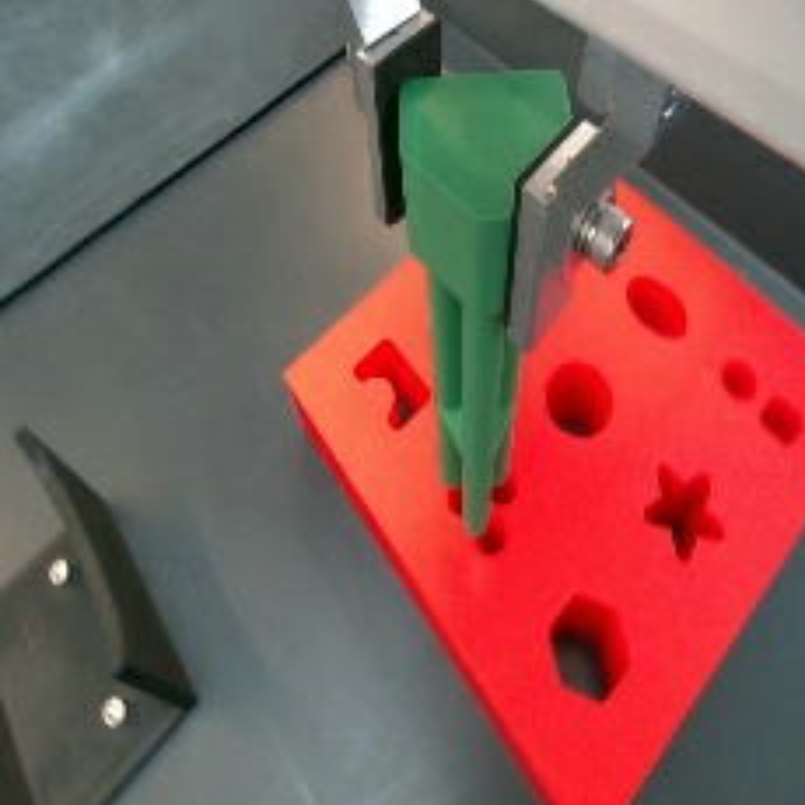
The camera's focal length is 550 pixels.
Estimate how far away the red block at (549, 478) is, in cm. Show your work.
True span ≈ 22.8 cm
Opposite edges: (430, 619), (727, 269)
Span in pixels = √((727 - 430)² + (619 - 269)²) = 459 px
Distance = focal length · true span / span in pixels = 550 · 22.8 / 459 = 27.3 cm
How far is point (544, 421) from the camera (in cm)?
28.7
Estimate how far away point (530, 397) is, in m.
0.29
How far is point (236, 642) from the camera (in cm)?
29.8
